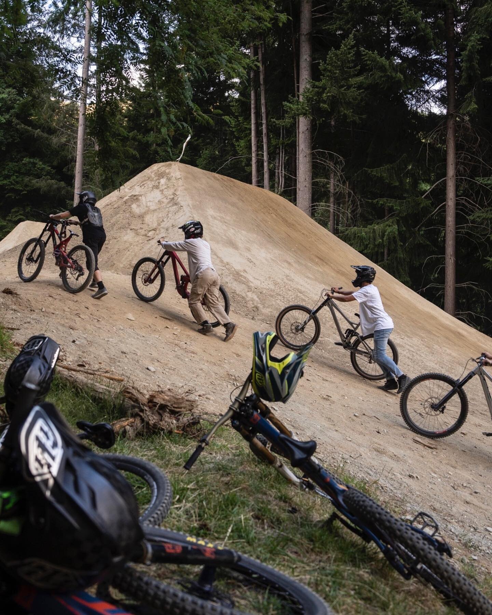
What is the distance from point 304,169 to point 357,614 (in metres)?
21.4

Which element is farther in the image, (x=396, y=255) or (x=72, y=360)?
(x=396, y=255)

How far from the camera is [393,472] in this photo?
5.61 metres

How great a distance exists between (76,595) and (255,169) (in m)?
28.0

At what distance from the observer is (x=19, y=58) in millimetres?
6898

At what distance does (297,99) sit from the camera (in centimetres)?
2094

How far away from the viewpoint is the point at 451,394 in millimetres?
7547

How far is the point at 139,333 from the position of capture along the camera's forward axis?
8641 millimetres

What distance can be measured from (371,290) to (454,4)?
1853 centimetres

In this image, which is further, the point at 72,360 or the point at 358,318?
the point at 358,318

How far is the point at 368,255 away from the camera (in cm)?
2742

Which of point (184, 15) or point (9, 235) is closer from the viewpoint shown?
point (184, 15)

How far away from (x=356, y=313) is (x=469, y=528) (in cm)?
617

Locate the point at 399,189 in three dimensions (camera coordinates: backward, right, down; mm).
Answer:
(-24562, 7001, -5385)

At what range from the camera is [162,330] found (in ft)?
30.3

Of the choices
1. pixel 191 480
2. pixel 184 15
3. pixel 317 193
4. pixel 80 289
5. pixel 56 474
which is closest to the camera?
pixel 56 474

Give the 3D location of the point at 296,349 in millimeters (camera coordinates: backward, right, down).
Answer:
(-10484, 972, 813)

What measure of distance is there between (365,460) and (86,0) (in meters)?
6.15

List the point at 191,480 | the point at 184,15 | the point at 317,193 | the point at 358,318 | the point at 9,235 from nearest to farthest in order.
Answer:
the point at 191,480 < the point at 184,15 < the point at 358,318 < the point at 9,235 < the point at 317,193

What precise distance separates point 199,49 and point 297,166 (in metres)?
18.5

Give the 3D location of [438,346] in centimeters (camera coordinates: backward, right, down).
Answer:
(-1319, 471, 96)

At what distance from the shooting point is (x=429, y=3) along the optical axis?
885 inches

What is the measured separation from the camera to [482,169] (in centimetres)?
2436
